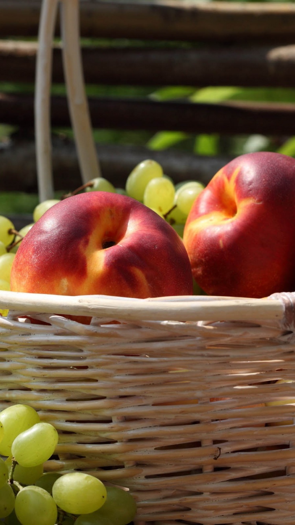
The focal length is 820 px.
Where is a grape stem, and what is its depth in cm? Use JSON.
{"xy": [11, 479], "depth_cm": 31.6}
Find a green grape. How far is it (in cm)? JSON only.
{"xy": [78, 493], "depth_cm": 29.7}
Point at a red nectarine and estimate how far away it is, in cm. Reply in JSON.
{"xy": [102, 251], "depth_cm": 33.4}
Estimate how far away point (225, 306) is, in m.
0.291
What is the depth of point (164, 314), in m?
0.292
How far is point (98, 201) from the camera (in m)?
0.350
